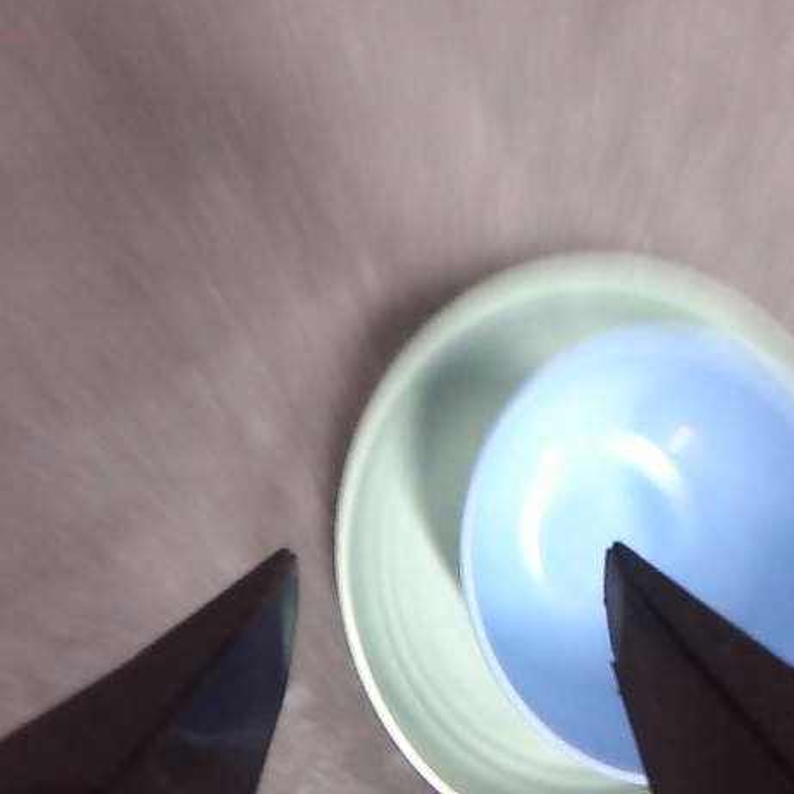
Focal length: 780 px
gripper translation to the green plate at [446, 715] ... Left: 0 centimeters / down: 13 centimeters / forward: 11 centimeters
the blue bowl at [660, 440] side relative to gripper (left/right) ... Right
fingertip approach distance the blue bowl at [660, 440] ... 18 centimeters
